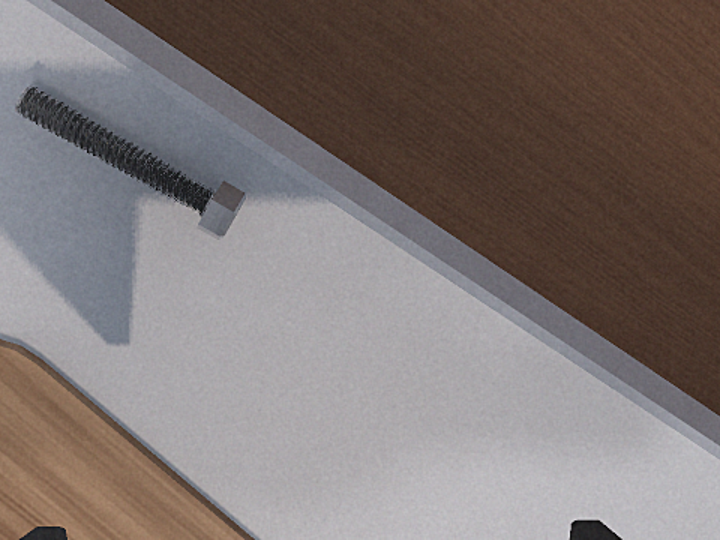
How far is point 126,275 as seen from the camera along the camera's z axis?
16.4cm

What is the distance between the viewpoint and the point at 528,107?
0.926 m

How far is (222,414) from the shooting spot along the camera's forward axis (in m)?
0.175

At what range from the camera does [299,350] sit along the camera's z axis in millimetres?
169

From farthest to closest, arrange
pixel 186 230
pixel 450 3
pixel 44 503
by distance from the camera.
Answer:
pixel 450 3 > pixel 44 503 > pixel 186 230

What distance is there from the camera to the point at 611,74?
2.986ft

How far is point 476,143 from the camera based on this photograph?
0.943m

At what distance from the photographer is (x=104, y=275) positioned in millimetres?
164

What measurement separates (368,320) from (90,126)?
0.064 metres

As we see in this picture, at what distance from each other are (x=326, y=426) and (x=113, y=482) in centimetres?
4.8

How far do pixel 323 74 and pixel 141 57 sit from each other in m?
0.788

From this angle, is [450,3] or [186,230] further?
[450,3]

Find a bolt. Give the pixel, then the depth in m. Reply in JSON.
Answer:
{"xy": [134, 161], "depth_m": 0.149}

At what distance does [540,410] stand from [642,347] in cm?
91.4

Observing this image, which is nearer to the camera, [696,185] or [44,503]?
[44,503]

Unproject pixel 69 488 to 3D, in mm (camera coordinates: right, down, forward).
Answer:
(-63, 47, 180)

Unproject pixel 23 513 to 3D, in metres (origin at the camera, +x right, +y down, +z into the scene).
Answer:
(-0.074, 0.054, 0.183)

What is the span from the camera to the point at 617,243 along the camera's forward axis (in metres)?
0.980
